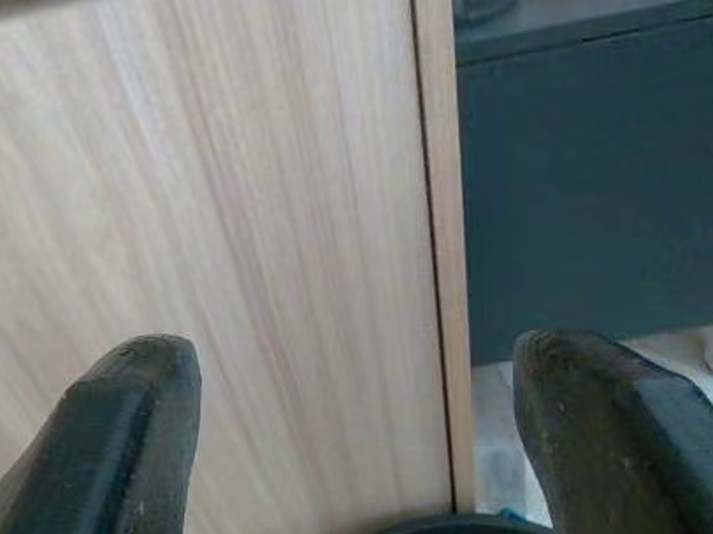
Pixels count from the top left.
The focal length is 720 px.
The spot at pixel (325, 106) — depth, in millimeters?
326 mm.
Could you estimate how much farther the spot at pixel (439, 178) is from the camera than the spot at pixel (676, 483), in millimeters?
301 mm.
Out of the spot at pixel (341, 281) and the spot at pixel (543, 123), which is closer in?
The spot at pixel (341, 281).
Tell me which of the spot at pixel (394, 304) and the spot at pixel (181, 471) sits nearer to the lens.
The spot at pixel (181, 471).
